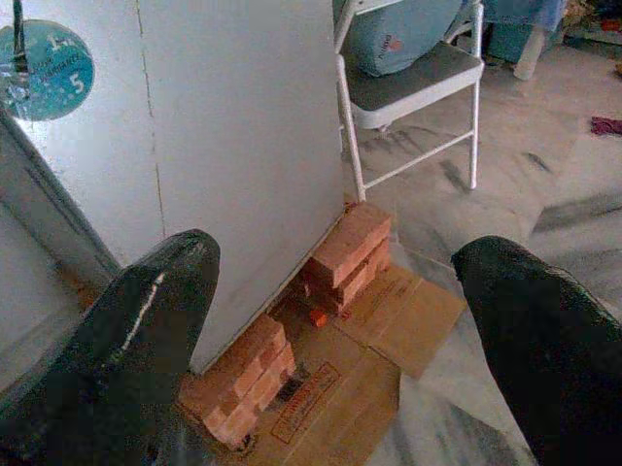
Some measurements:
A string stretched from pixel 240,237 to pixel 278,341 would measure 0.248 m.
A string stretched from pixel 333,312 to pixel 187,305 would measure 0.857 m.
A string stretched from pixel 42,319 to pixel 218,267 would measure 1.019 m.
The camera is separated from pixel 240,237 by 0.597 m.
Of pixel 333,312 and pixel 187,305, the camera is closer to pixel 187,305.
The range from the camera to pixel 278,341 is 0.740 m.
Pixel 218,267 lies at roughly 0.111 m from the camera.
